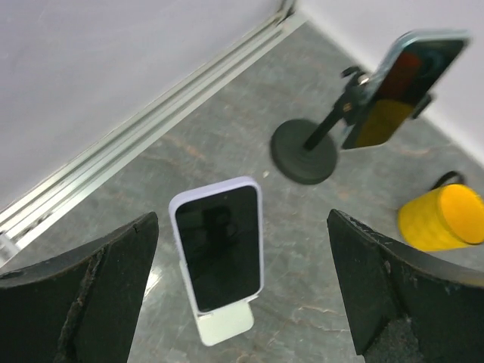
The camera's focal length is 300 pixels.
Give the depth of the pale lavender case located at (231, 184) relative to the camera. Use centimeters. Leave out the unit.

23.0

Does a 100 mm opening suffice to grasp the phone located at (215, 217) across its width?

yep

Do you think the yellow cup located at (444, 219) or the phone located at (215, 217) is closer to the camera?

phone

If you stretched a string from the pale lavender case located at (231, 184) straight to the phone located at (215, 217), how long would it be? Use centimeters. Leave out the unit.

3.0

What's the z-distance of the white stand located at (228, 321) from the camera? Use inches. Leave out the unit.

13.9

